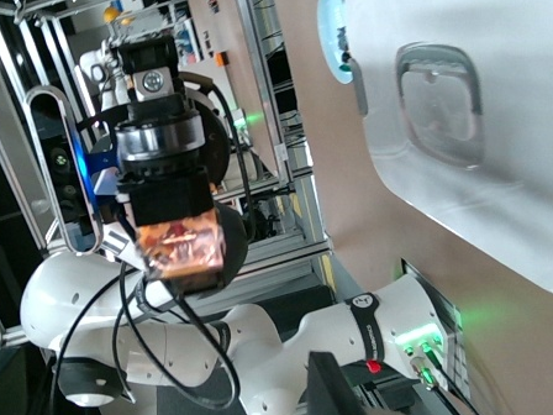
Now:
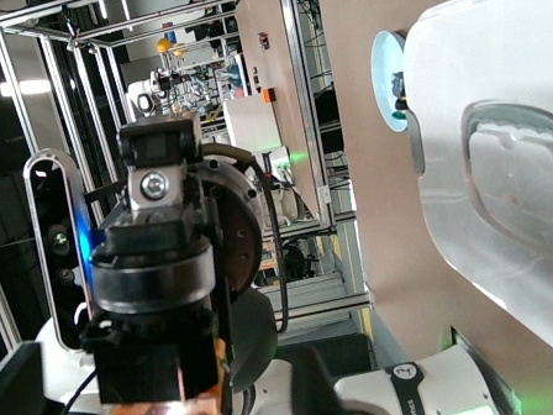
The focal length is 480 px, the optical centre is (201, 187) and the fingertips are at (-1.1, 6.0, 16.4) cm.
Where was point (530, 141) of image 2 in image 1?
[447, 74]
